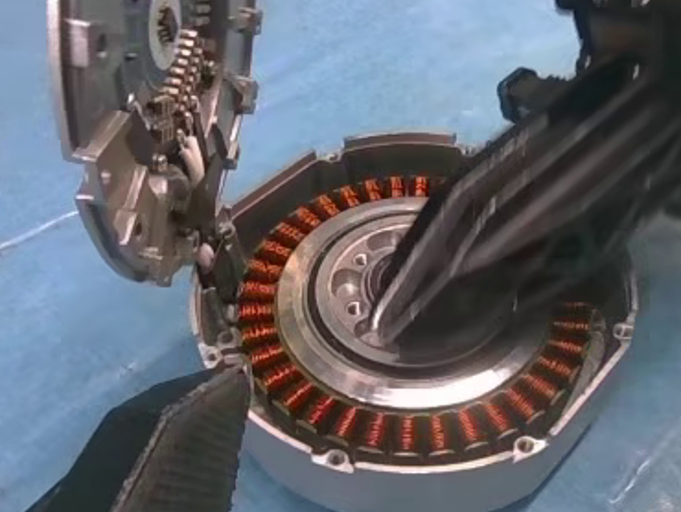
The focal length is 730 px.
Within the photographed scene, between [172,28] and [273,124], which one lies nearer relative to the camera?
[172,28]

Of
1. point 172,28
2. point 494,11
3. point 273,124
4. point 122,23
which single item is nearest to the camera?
point 122,23

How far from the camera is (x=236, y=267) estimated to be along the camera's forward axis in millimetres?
166

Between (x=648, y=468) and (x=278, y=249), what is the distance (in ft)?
0.313

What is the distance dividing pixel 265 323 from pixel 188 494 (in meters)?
0.074

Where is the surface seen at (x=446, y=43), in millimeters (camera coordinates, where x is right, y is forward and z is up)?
(39, 268, 77)

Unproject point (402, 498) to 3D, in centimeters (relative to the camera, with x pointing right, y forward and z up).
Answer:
(1.2, 13.2, -4.6)

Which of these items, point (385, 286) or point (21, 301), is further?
point (21, 301)

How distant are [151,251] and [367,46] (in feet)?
0.542

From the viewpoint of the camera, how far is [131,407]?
0.082m

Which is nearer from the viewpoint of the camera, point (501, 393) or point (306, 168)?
point (501, 393)

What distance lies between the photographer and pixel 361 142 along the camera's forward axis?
0.183 metres

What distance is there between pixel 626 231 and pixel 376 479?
2.67 inches

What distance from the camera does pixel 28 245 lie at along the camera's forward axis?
0.211 m

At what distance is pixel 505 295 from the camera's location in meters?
0.138

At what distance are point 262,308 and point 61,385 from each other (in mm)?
57

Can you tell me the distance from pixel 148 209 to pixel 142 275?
0.012 m

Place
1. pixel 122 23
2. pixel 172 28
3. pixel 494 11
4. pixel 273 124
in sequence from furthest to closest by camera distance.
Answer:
1. pixel 494 11
2. pixel 273 124
3. pixel 172 28
4. pixel 122 23

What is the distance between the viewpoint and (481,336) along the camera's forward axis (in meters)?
0.145

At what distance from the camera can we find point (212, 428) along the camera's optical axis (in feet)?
0.295

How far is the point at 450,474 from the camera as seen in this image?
5.03 inches

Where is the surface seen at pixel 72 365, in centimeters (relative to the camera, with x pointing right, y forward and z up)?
(-6.4, 18.0, -2.7)

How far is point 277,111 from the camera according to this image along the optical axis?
24.7cm
